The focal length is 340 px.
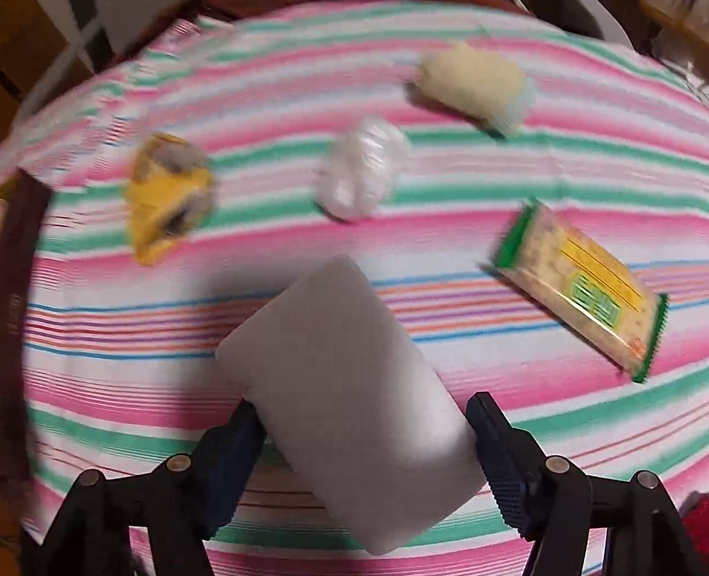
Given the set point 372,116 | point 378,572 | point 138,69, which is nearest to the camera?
point 378,572

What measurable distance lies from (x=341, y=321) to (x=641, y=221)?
0.675ft

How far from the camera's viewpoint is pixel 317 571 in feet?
0.414

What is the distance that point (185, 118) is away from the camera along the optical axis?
221 millimetres

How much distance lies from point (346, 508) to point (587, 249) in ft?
0.532

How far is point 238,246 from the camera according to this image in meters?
0.181

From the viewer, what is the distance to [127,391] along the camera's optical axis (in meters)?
0.162

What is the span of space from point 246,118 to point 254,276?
12.3 centimetres

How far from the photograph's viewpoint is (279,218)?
0.184 metres

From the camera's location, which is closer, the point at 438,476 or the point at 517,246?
the point at 438,476

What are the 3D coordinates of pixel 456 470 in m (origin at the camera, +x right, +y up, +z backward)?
(0.033, -0.059, -0.095)

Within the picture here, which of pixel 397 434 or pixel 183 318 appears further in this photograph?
pixel 183 318

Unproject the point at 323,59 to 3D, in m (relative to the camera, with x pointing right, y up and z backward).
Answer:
(-0.026, 0.180, -0.222)

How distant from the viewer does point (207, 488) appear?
0.066 meters

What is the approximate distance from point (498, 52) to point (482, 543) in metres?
0.337

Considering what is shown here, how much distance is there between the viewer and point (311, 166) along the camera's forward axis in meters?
0.192

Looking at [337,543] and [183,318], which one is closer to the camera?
[337,543]

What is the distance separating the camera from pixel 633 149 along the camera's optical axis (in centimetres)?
17.5

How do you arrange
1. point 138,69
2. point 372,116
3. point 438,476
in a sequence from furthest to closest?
point 138,69 > point 372,116 > point 438,476

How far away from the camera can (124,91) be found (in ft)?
0.839

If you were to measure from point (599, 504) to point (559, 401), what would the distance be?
0.094 m

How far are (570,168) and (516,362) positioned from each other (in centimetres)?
13.1

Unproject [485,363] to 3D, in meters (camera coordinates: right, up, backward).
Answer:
(0.062, -0.035, -0.149)
